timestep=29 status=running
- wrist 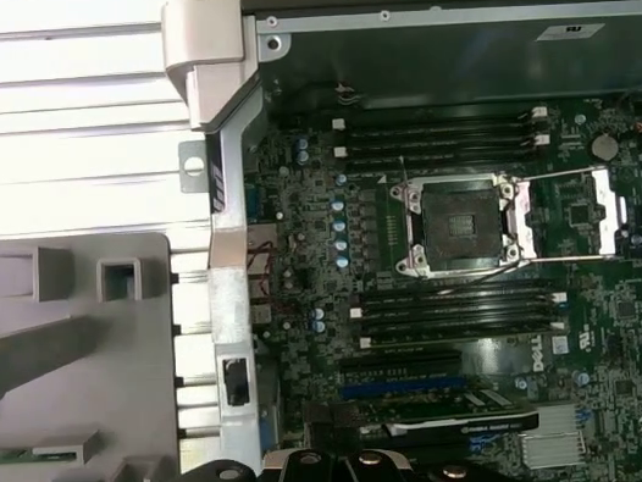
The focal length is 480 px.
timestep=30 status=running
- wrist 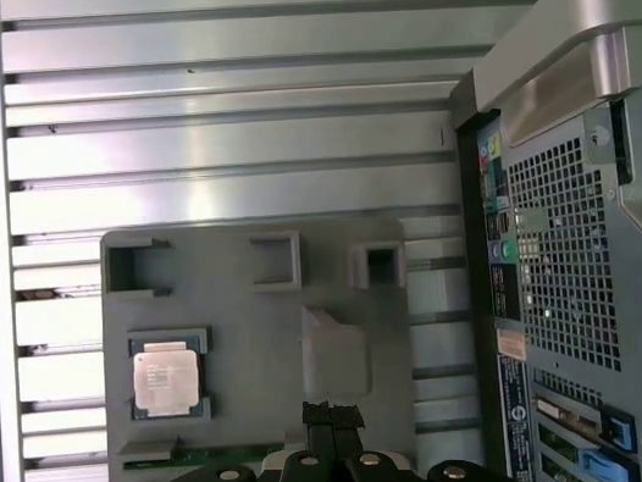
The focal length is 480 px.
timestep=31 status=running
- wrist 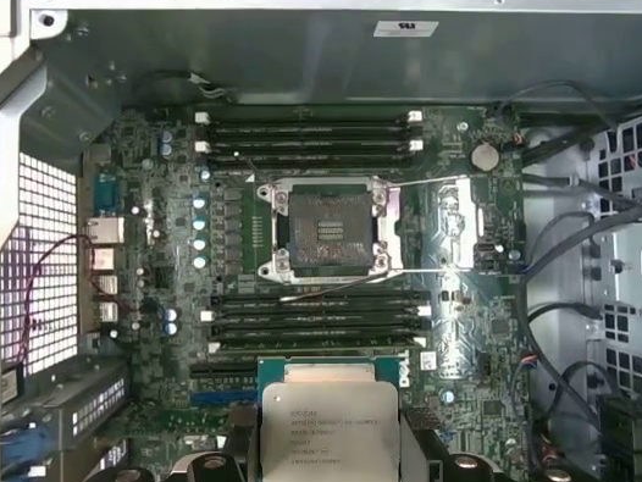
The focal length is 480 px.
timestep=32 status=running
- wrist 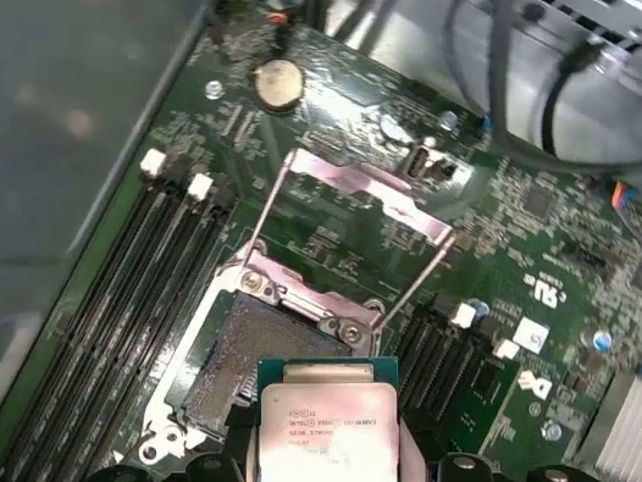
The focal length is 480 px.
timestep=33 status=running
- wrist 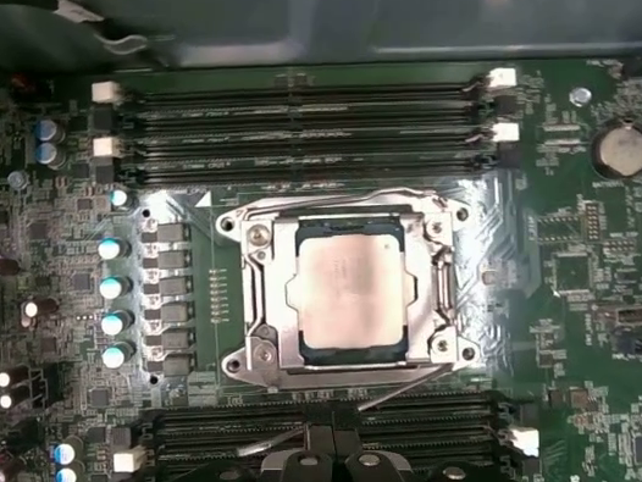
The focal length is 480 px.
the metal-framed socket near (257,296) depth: 7.4 in
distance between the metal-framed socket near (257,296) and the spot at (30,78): 4.7 in
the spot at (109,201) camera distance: 7.4 in
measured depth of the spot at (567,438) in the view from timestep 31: 14.4 in
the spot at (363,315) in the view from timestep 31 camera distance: 13.6 in
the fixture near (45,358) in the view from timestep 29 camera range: 11.5 in
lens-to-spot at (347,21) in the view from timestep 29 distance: 8.4 in
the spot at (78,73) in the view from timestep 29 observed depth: 14.6 in
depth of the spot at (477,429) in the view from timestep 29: 11.4 in
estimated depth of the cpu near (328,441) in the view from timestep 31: 5.7 in
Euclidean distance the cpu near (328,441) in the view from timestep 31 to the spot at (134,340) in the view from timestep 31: 9.1 in
